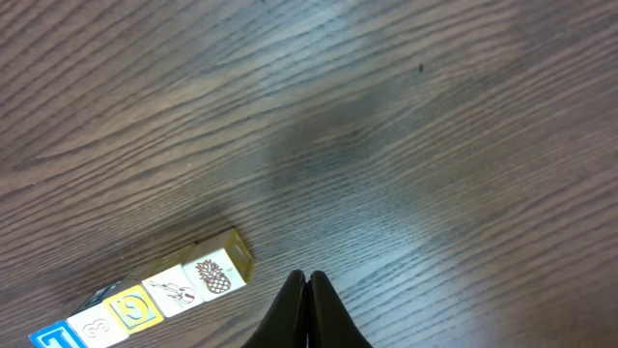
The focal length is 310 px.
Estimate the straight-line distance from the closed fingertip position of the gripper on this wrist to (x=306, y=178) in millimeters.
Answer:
116

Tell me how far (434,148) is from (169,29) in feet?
0.582

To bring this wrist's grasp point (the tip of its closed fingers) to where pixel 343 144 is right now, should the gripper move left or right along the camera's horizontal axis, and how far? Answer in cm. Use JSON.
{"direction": "right", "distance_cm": 2.4}

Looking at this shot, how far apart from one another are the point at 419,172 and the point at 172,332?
218mm

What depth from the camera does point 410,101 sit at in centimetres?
19.2

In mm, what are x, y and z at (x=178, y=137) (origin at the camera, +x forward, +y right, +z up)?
(200, -82, 22)

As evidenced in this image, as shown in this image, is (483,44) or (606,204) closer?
(483,44)

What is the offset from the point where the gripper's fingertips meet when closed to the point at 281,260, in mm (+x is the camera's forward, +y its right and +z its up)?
(127, -17, -27)

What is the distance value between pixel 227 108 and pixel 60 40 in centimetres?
10.6

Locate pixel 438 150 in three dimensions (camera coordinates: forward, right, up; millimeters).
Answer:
(200, 85, 14)

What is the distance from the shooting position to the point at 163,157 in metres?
0.203

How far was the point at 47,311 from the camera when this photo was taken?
0.772 feet

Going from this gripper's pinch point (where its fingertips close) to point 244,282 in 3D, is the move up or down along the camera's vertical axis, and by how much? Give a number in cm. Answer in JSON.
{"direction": "down", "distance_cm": 3.3}

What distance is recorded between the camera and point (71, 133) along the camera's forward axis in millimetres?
200

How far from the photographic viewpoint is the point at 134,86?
0.630 feet

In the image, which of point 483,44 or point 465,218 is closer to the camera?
point 483,44

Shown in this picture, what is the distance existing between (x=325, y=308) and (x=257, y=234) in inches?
6.07

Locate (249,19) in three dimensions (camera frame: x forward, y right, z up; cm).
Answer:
(18.2, -3.3, 8.9)

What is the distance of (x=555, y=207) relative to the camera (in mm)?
209

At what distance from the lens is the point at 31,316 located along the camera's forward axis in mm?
236

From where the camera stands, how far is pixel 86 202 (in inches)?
8.34

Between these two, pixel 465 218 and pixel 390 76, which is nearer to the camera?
pixel 390 76

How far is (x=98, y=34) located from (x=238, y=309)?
0.671 feet

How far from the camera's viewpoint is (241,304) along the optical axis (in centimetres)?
23.2

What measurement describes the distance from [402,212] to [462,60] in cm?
10.1
